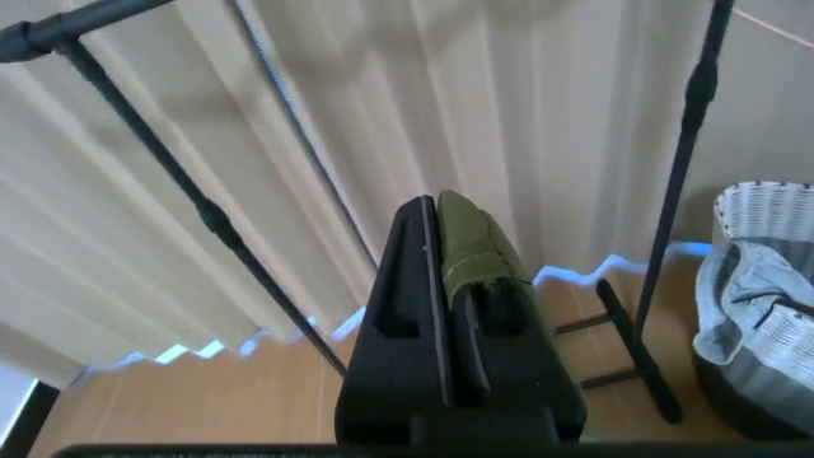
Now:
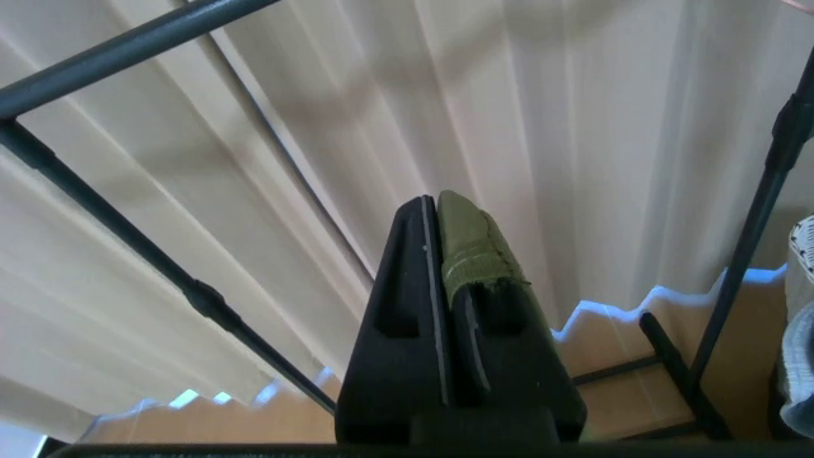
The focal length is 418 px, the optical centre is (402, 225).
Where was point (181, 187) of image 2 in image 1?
[192, 132]
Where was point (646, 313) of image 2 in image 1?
[602, 280]
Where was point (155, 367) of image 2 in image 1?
[149, 315]
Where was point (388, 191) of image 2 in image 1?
[376, 150]
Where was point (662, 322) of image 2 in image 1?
[615, 288]
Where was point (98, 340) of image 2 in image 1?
[97, 284]
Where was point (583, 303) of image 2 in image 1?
[546, 267]
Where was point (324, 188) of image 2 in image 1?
[320, 140]
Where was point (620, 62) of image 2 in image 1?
[577, 43]
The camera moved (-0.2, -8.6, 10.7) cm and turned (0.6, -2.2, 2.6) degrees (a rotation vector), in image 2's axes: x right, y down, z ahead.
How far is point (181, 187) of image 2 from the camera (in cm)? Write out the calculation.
In image 1: (192, 132)
Lens distortion: small
With the camera's turn undone = (192, 132) rotated by (-0.6, 2.2, -2.6) degrees = (208, 147)
Disparity in y = 147 - 187 = -40 px
Pixels from centre = 147 - 225 = -78 px
Depth = (focal length * move down - pixels from centre * move ahead) / disparity = (418 * (-8.6) - (-78) * 10.7) / (-40) = (-3594.8 - (-834.6)) / (-40) = -2760.2 / (-40) = 69.0 cm
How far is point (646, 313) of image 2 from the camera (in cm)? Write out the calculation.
In image 1: (602, 280)
Lens distortion: small
With the camera's turn undone = (602, 280) rotated by (-0.6, 2.2, -2.6) degrees = (625, 276)
Disparity in y = 276 - 313 = -37 px
Pixels from centre = 276 - 225 = 51 px
Depth = (focal length * move down - pixels from centre * move ahead) / disparity = (418 * (-8.6) - 51 * 10.7) / (-37) = (-3594.8 - 545.7) / (-37) = -4140.5 / (-37) = 111.9 cm
